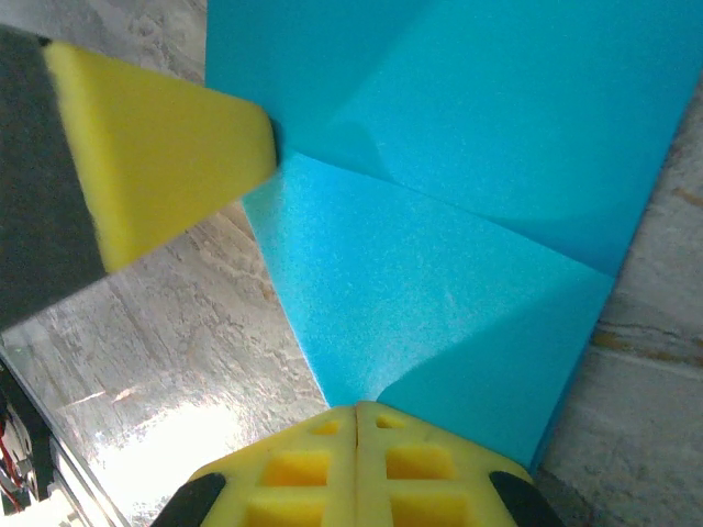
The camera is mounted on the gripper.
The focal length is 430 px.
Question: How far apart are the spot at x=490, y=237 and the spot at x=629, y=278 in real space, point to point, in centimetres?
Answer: 2.0 cm

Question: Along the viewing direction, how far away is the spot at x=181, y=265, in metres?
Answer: 0.131 m

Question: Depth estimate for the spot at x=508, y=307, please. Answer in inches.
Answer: 2.6 in

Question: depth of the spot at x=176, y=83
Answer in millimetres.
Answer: 73 mm

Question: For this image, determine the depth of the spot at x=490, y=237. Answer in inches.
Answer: 2.6 in

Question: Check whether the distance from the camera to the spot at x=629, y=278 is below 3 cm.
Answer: Nope

